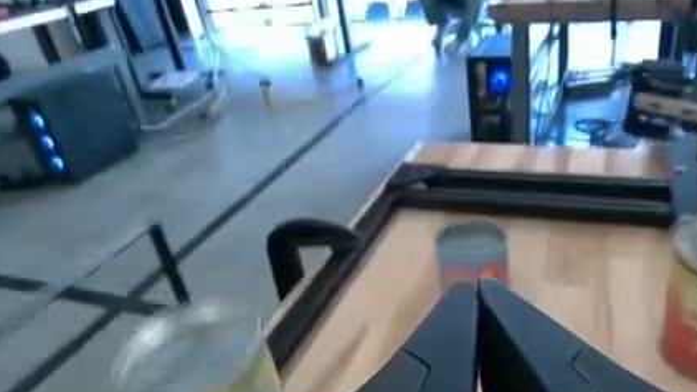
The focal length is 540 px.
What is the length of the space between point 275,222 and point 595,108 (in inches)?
63.48

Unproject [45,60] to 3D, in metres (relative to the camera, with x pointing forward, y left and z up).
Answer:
(3.356, 1.725, 0.778)

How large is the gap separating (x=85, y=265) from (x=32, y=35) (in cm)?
177.1

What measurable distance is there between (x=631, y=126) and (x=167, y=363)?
32.7 cm

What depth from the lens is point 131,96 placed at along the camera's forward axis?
3445 millimetres

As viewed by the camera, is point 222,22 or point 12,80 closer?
point 12,80

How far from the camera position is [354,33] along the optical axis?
4.528 metres

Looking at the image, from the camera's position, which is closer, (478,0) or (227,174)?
(227,174)

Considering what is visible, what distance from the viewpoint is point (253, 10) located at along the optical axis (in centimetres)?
453.0

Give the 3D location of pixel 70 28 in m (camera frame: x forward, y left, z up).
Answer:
(3.360, 1.591, 0.965)

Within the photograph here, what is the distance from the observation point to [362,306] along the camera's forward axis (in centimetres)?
48.1

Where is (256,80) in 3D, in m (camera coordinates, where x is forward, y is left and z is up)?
(4.279, 0.684, 0.888)

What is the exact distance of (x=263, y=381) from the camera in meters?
0.258

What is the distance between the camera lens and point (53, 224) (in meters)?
2.628

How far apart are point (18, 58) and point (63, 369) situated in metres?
2.225

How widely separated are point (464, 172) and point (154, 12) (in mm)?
3831

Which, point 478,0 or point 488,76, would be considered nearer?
point 488,76

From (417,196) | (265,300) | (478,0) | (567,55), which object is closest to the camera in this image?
(417,196)

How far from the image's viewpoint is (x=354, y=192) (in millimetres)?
2418

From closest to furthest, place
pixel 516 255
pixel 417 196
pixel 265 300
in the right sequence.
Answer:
pixel 516 255, pixel 417 196, pixel 265 300

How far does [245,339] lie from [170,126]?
3.575 metres

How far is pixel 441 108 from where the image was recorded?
317.4cm

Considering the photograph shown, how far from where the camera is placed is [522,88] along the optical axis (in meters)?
1.846
